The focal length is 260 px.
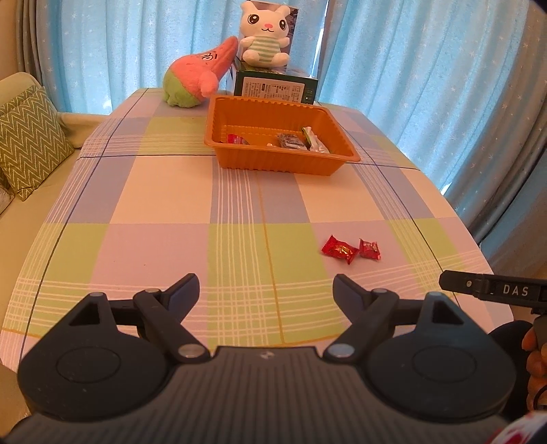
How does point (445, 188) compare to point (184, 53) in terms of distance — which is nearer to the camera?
point (184, 53)

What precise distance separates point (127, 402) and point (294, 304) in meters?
0.256

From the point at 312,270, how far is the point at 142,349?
0.278 metres

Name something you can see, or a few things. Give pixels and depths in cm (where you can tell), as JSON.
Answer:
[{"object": "pink plush", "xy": [195, 79], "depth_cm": 54.8}, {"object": "orange tray", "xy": [274, 161], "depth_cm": 42.5}, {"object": "zigzag cushion", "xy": [29, 143]}, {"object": "white bunny plush", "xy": [265, 34], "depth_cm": 49.0}, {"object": "green box", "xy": [275, 87], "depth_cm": 55.7}]

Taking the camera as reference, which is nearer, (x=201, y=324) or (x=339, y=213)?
(x=201, y=324)

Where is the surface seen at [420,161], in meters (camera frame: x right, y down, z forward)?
(0.693, -0.248, 0.988)

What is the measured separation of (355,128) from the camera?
0.693 m

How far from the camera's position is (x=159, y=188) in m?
0.376

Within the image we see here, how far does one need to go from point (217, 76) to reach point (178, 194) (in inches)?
16.05

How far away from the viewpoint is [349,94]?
2.857 feet

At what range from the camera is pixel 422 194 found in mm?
503

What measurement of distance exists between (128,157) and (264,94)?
344 millimetres

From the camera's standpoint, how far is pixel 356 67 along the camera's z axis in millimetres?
794

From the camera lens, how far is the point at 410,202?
0.469m

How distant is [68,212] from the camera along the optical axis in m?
0.302

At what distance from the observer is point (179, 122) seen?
54.1 centimetres

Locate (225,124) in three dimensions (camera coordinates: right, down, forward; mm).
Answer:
(-92, -203, 539)
